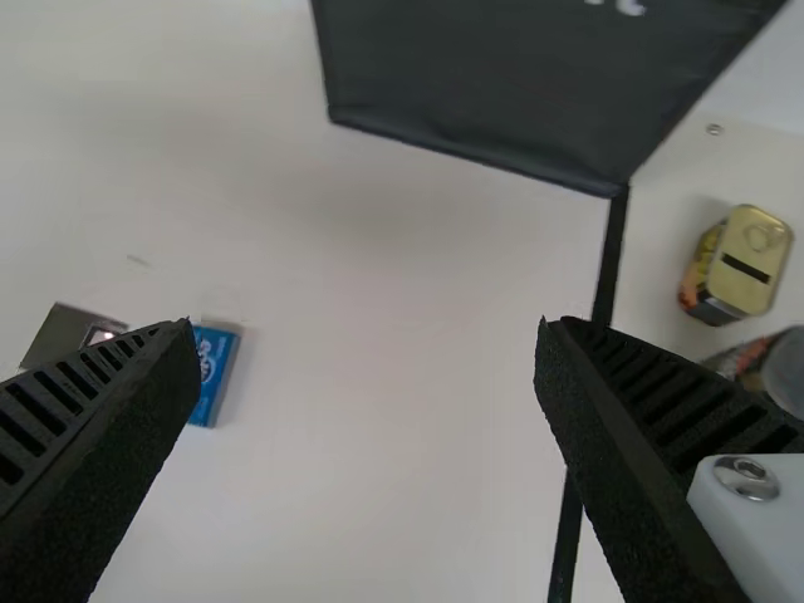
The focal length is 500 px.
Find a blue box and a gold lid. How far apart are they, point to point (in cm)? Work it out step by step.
Blue box: pixel (216, 344), depth ≈ 40.0 cm
Gold lid: pixel (749, 258), depth ≈ 41.9 cm
Gap across the image ≈ 45.5 cm
Depth gap = 41.9 − 40.0 = 1.9 cm
Distance = √(gap across the image² + depth gap²) = √(45.5² + 1.9²) = 45.5 cm
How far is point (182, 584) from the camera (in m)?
0.363
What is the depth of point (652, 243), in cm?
47.2
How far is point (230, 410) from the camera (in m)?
0.405
